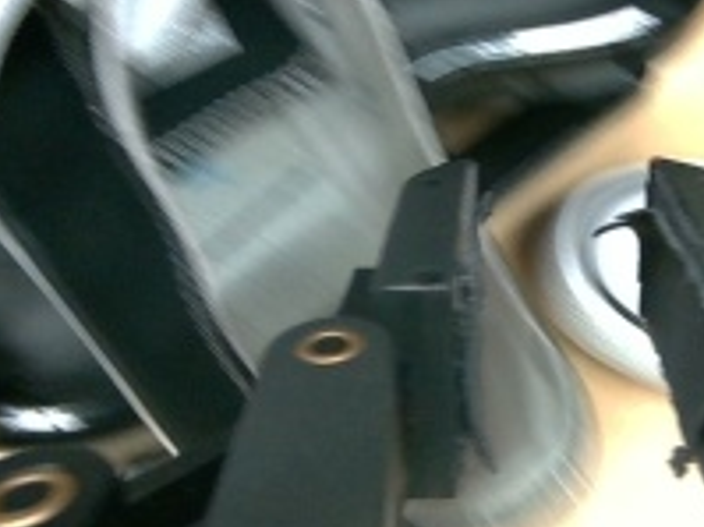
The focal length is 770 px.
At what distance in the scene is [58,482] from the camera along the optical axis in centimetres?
6.7

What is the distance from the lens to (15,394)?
0.619 ft

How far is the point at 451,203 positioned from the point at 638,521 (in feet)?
0.71

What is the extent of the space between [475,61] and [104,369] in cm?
13.1

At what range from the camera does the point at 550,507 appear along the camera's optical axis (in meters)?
0.27

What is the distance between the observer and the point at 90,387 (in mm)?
192

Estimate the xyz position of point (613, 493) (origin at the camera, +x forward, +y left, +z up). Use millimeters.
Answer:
(271, -95, -85)

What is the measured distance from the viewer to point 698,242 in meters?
0.09

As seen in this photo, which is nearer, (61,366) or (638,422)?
(61,366)

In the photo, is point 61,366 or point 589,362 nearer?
point 61,366

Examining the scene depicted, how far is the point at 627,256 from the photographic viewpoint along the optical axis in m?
0.25

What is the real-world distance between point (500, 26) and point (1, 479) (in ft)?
0.67

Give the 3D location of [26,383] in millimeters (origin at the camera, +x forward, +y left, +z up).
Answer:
(190, 71, -27)

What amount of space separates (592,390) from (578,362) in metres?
0.01

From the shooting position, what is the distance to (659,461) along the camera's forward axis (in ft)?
0.90

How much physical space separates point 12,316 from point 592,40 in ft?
0.57

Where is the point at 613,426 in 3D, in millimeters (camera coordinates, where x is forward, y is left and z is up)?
(278, -98, -62)

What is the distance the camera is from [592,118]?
31.3 centimetres

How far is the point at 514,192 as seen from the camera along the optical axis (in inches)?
12.23

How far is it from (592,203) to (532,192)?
0.05m
